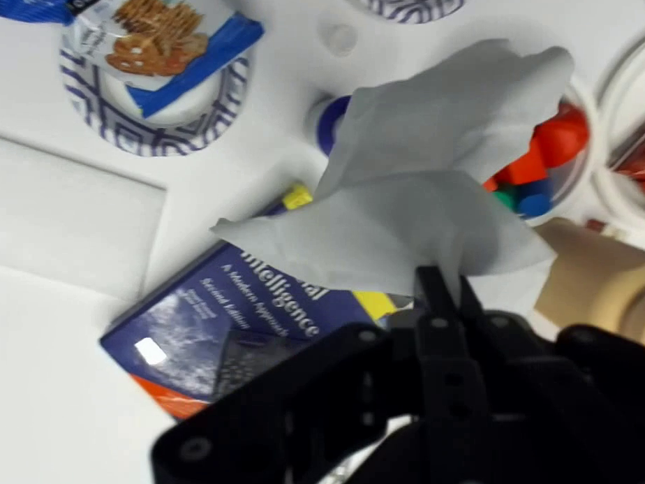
1. How far back from the lens is the spot at pixel (51, 271)? In mm, please. Reply in plain English.
Around 500mm.
2. Which is nearer in depth, the tissue at (404, 216) or the spot at pixel (329, 119)? Reply in plain English.
the tissue at (404, 216)
3. Which is at a greater distance from the camera, the spot at pixel (99, 54) or the spot at pixel (107, 272)? Reply in plain English.
The spot at pixel (107, 272).
4. What's the depth of the spot at pixel (616, 98) in this frame? In mm, please. Reply in plain English.
514mm or so.
5. What depth does the camera see the spot at pixel (587, 302) at? In mm, please. Reply in plain English.
Looks like 384mm.
6. What is the distance between the camera and the spot at pixel (580, 23)? In mm, please. Reply in plain English.
498mm.
